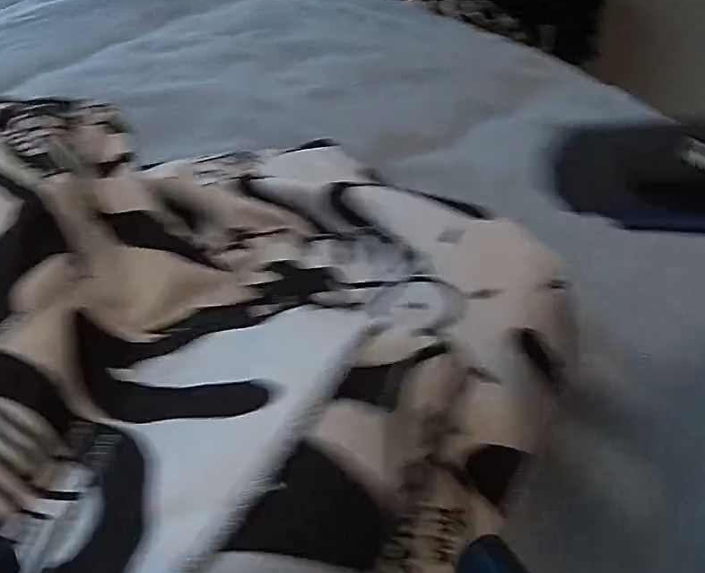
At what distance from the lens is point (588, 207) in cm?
10.1

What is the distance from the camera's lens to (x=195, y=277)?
168 millimetres

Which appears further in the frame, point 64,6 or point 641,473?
point 64,6

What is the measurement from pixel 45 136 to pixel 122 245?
58 millimetres

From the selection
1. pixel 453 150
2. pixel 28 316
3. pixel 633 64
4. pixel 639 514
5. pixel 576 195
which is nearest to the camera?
pixel 576 195

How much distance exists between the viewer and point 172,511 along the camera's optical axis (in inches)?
3.84

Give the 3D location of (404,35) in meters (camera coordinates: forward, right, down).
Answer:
(0.479, 0.058, -0.235)

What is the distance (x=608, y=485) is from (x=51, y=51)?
0.576 meters

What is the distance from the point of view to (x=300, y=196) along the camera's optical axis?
0.696ft

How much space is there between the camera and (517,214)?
28.9 cm

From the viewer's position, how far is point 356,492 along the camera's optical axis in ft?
0.341

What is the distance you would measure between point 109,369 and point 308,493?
0.228 feet

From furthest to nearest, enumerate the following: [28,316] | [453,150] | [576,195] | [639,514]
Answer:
[453,150], [639,514], [28,316], [576,195]

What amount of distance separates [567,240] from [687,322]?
0.249 ft

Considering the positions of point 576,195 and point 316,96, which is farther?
point 316,96

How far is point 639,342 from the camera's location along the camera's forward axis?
22.6 centimetres

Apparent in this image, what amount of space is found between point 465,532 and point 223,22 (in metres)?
0.520

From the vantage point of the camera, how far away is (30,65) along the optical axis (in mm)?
444

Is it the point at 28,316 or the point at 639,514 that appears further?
the point at 639,514

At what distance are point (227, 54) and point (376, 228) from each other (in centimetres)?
32.6

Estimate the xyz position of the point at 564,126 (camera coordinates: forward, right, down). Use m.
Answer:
(0.385, 0.163, -0.124)

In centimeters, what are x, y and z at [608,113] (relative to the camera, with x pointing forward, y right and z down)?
(42.2, 22.4, -15.4)

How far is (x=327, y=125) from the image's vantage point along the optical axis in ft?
1.149
